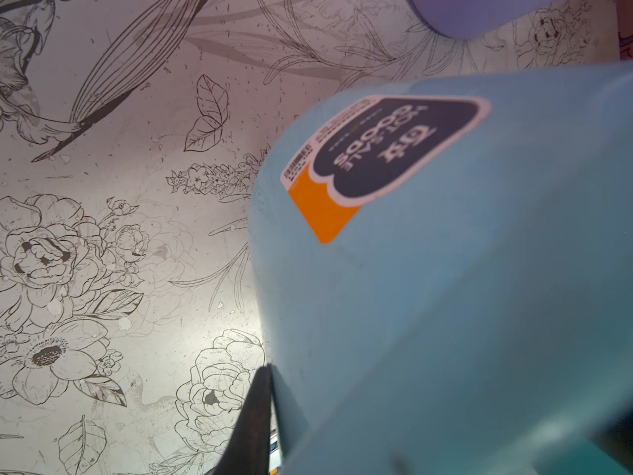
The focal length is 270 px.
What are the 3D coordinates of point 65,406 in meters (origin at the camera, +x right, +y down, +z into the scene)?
(-0.233, 0.147, 0.223)

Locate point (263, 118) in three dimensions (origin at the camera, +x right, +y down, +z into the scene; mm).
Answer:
(-53, -109, 254)

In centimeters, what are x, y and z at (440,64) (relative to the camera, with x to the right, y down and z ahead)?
(13.9, -18.5, 32.0)

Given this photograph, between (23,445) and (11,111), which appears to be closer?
(11,111)

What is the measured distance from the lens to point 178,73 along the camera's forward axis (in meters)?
0.222

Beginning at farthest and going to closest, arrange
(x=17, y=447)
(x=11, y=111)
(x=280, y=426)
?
(x=17, y=447) > (x=11, y=111) > (x=280, y=426)

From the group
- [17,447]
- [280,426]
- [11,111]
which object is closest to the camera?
[280,426]

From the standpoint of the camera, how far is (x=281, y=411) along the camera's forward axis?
7.6 centimetres

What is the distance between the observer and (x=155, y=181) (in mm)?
227

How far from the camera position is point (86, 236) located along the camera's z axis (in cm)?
21.2

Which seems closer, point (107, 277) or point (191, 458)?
point (107, 277)

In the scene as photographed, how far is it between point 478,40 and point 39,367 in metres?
0.559

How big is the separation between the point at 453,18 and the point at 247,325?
1.194 feet

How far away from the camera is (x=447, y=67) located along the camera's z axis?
324mm

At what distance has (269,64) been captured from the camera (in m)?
0.250

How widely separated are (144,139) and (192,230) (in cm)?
8.6

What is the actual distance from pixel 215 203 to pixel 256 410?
209mm

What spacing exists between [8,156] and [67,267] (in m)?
0.095

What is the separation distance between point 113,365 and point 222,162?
0.683 feet

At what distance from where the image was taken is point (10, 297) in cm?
19.7

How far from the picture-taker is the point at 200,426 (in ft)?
0.896

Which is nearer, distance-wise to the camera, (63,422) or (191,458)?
(63,422)

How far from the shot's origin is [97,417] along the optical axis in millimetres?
235
